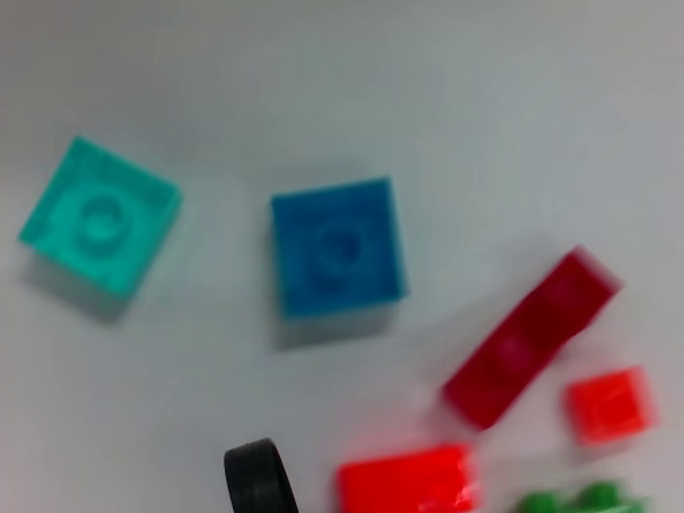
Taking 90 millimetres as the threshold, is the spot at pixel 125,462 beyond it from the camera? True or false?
True.

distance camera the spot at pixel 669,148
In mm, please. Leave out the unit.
230

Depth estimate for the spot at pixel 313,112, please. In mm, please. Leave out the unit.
231

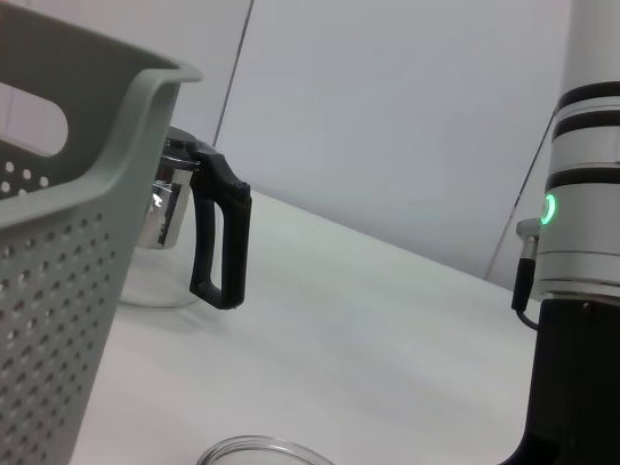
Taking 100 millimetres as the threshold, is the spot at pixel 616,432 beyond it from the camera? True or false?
True.

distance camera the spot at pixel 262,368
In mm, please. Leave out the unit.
472

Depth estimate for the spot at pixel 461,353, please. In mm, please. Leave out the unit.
605

